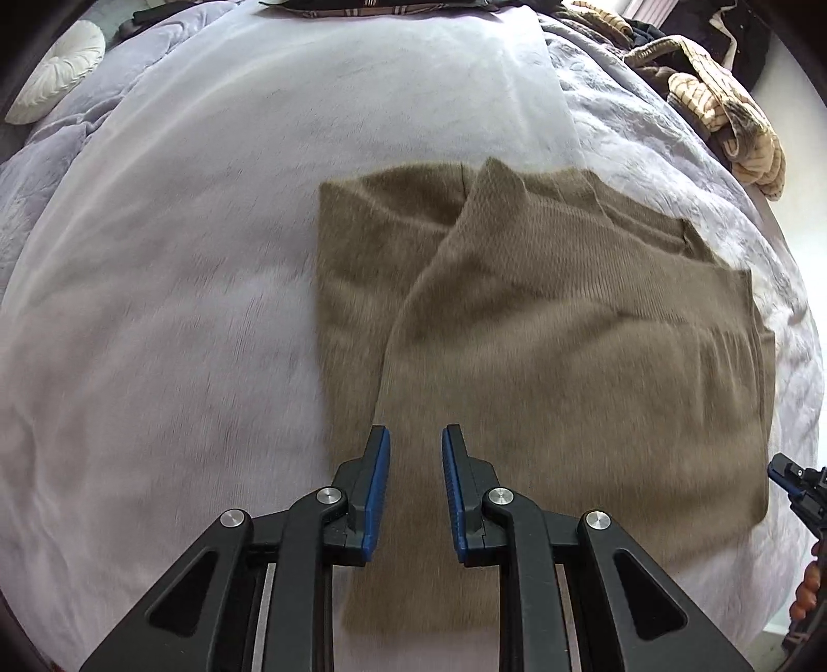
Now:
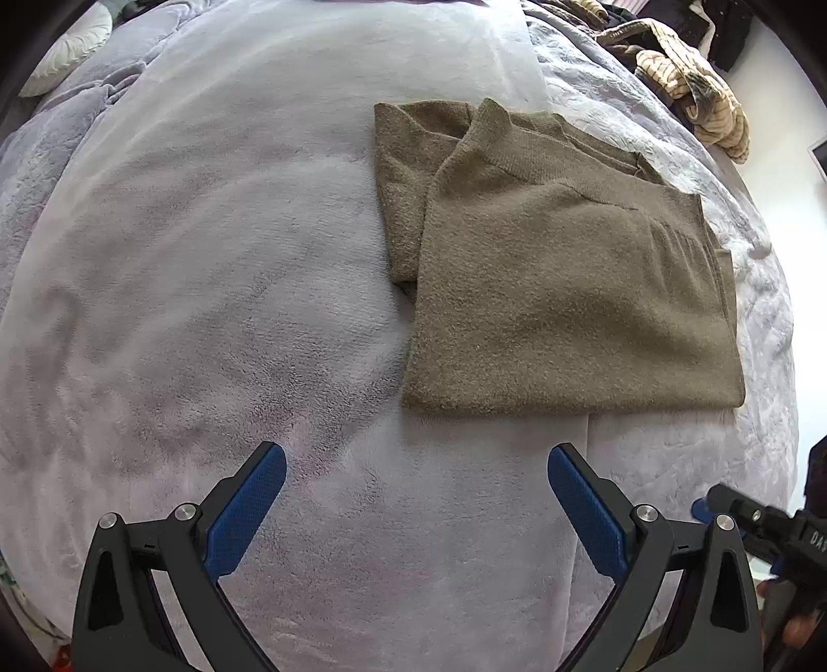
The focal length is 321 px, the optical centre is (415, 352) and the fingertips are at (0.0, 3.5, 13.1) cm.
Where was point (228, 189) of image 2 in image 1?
[142, 328]
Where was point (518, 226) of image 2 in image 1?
[520, 391]
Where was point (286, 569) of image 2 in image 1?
out of view
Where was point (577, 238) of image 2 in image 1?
[604, 396]
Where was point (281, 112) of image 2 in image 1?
[205, 199]
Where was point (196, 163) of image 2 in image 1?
[112, 280]
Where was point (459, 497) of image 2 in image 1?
out of view
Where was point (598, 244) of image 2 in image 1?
[631, 401]
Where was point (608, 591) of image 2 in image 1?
out of view
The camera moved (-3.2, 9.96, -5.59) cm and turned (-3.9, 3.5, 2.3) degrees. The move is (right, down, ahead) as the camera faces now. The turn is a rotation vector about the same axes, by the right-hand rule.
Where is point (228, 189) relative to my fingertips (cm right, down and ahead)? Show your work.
Match in image 1: (142, 328)
Lens distortion: too large to triangulate
Depth ≈ 17.5 cm
Right of the camera ≈ -13.1 cm
Down from the camera ≈ -11.4 cm
Offset = (right, down, depth) − fingertips = (-13.1, -11.4, 17.5) − (0.0, 3.5, 13.1) = (-13.1, -14.9, 4.4) cm
Between the fingers? no
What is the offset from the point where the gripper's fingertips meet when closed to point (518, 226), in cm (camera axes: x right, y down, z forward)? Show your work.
Match in image 1: (520, 391)
Lens distortion: too large to triangulate
Depth ≈ 21.8 cm
Right of the camera ≈ 7.6 cm
Down from the camera ≈ -9.4 cm
Offset = (right, down, depth) − fingertips = (7.6, -9.4, 21.8) − (0.0, 3.5, 13.1) = (7.6, -12.9, 8.7) cm
Between the fingers? no
